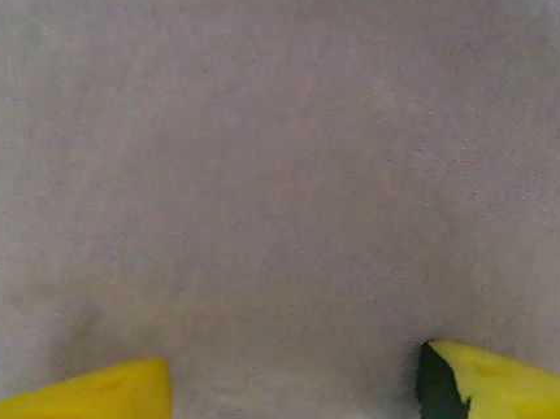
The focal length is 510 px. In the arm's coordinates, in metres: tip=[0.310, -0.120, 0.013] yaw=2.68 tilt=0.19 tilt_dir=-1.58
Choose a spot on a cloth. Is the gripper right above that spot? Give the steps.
Cloth: pixel (248, 127)
Going straight down, the gripper lands at: (294, 362)
Error right in the picture: about -0.007 m
Error up in the picture: about 0.045 m
Picture right, in the arm's axes = (cos(yaw), sin(yaw)) = (cos(2.68), sin(2.68)) = (-0.895, 0.445)
Picture up, in the arm's axes = (-sin(yaw), cos(yaw)) = (-0.445, -0.895)
Move = error right * picture right + error up * picture up = -0.007 * (-0.895, 0.445) + 0.045 * (-0.445, -0.895) = (-0.014, -0.043) m
Goal = tip + move = (0.310, -0.120) + (-0.014, -0.043) = (0.296, -0.163) m
Distance to move = sqrt((-0.014)^2 + (-0.043)^2) = 0.045 m
Lined up (within 0.02 m)? 0.045 >= 0.02, so no
